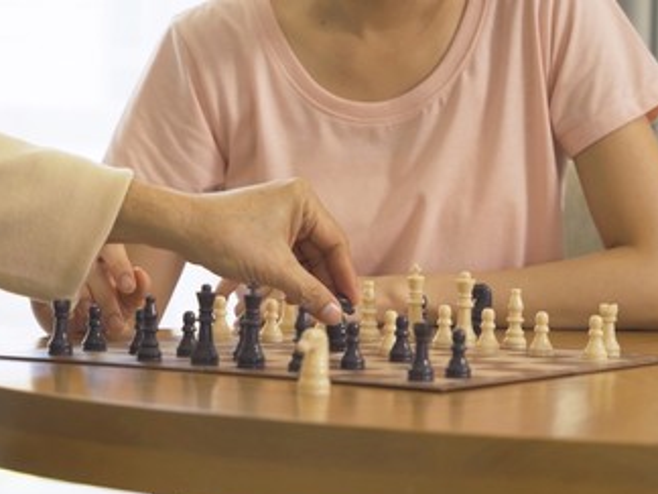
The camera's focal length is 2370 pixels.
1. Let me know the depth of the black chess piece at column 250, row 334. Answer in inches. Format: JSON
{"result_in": 68.5}
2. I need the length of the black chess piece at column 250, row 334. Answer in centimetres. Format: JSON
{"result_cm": 5.9}
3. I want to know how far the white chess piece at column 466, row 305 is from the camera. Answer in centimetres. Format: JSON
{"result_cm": 199.3}
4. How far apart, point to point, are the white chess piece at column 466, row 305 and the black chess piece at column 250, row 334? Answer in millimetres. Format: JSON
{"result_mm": 309}
